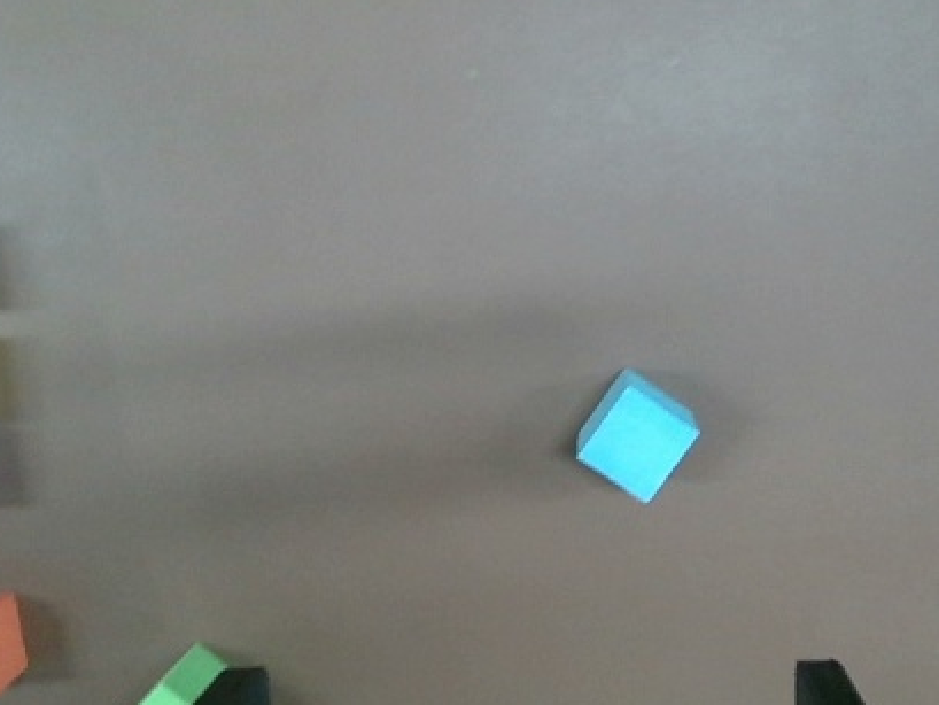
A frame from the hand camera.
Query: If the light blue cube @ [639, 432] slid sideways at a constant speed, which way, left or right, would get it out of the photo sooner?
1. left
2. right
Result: 2
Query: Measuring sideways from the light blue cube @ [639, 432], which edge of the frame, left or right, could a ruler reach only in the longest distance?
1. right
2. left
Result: 2
